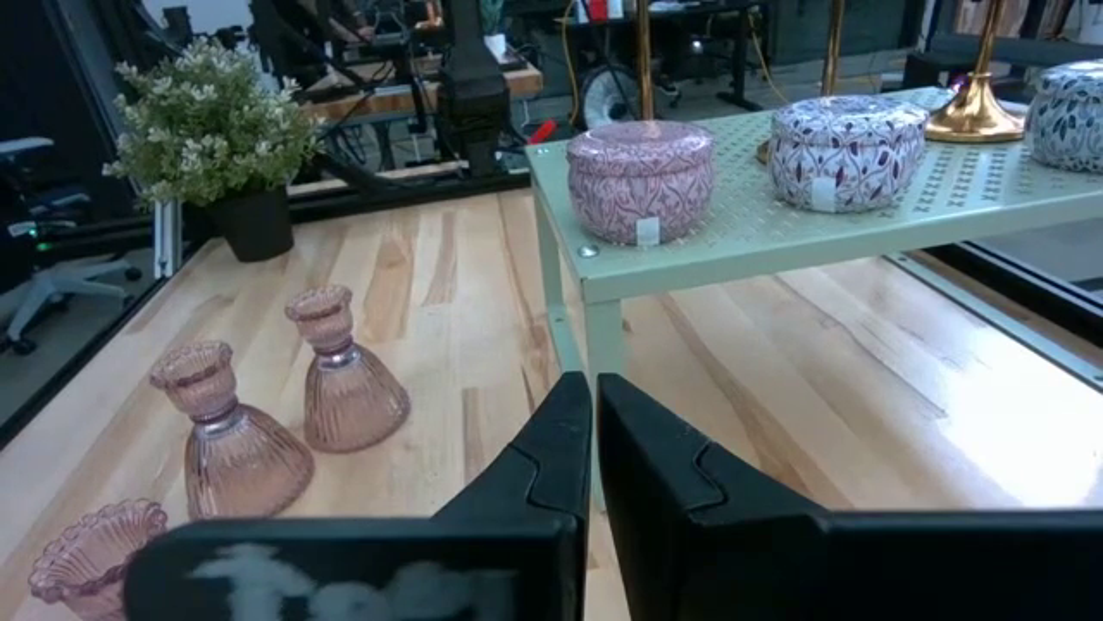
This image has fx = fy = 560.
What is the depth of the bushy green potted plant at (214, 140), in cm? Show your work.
Actual span ≈ 14.9 cm
Edge pixels: (178, 202), (256, 70)
Span in the image = √((256 - 178)² + (202 - 70)²) = 153 px
Distance from the camera = focal length · actual span / span in the image = 560 · 14.9 / 153 = 54.5 cm
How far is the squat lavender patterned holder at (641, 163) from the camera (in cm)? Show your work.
Actual span ≈ 5.9 cm
Edge pixels: (569, 182), (712, 182)
Span in the image = 712 - 569 = 143 px
Distance from the camera = focal length · actual span / span in the image = 560 · 5.9 / 143 = 23.1 cm
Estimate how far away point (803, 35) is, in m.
3.620
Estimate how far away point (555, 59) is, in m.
3.458
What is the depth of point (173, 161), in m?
0.514
